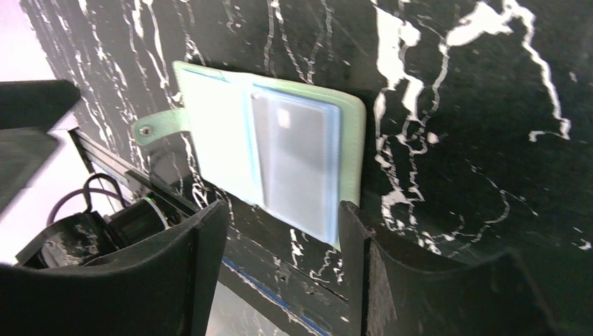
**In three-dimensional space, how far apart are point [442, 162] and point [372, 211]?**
2.0 inches

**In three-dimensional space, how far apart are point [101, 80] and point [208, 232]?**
13.6 inches

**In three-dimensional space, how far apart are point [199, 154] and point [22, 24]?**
17.5 inches

